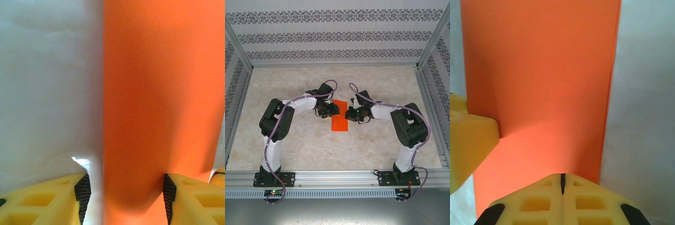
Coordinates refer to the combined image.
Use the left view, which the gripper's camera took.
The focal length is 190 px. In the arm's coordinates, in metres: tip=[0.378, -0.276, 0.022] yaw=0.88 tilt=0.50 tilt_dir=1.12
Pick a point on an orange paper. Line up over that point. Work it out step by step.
Orange paper: at (165, 93)
Where the gripper would land: (122, 177)
Offset right in the picture ≈ 0.024 m
Offset up in the picture ≈ 0.042 m
Picture right, in the arm's axes = (cos(yaw), sin(yaw)) = (cos(0.88), sin(0.88)) = (0.637, 0.771)
Picture up, in the arm's axes = (-sin(yaw), cos(yaw)) = (-0.771, 0.637)
Move = offset right · picture right + offset up · picture up = 0.024 · (0.637, 0.771) + 0.042 · (-0.771, 0.637) = (-0.017, 0.045) m
Target = tip + move = (0.378, -0.276) + (-0.017, 0.045) = (0.361, -0.231) m
Distance to move = √((-0.017)² + 0.045²) = 0.048 m
Lined up already (within 0.02 m)? 0.048 ≥ 0.02, so no
